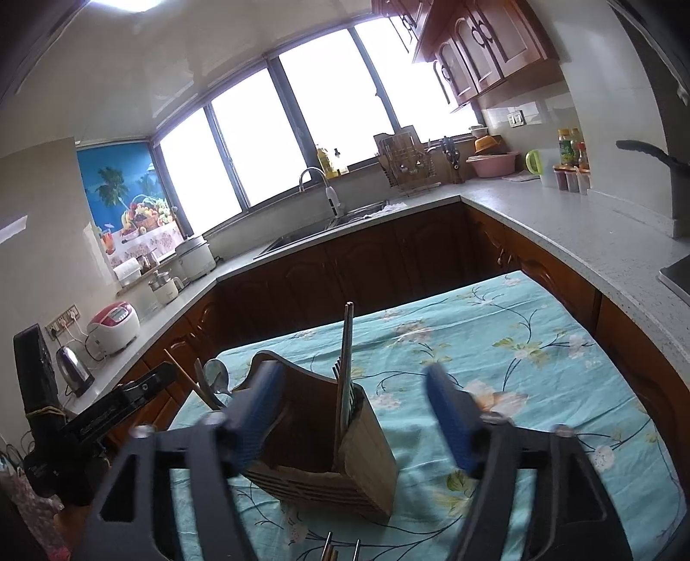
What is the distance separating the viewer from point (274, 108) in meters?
1.466

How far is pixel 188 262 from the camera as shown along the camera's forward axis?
5.123 ft

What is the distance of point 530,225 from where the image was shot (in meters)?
0.498

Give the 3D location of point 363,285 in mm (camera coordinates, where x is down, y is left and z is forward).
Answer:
(-45, -64, 1258)

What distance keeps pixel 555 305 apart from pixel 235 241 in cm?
194.5

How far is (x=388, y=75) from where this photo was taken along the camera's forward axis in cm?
128.8

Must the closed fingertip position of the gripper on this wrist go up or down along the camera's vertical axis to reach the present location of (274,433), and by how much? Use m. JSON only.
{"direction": "down", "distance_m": 0.069}

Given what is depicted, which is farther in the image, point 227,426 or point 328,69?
point 328,69

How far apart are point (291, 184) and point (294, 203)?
19.0cm

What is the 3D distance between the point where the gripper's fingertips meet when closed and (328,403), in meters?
0.078

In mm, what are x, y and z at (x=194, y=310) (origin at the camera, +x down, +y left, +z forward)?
(79, 773, 1156)

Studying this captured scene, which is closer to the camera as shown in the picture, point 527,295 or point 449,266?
point 527,295

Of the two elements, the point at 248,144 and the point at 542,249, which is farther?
the point at 248,144

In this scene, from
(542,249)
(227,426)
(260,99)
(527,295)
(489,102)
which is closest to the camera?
(227,426)

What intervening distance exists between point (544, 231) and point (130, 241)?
2.177m

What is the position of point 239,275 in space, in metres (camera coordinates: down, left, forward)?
(-0.105, 0.592, 1.338)

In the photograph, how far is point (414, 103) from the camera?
4.468 feet

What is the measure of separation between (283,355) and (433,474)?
1.145ft

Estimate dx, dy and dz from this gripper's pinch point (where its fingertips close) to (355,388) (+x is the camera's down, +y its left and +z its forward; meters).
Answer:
(0.031, -0.003, 0.055)

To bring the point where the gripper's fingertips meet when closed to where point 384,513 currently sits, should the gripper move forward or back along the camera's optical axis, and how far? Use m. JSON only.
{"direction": "forward", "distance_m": 0.048}

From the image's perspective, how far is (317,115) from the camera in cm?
146.9

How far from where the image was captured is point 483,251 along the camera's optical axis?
3.144 ft

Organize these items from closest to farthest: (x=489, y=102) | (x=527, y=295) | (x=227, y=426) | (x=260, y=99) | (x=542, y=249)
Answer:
1. (x=227, y=426)
2. (x=527, y=295)
3. (x=542, y=249)
4. (x=489, y=102)
5. (x=260, y=99)

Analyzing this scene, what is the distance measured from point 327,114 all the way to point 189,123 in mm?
1164

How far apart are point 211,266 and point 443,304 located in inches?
66.14

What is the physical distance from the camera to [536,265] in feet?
1.716

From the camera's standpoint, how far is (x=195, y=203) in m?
1.839
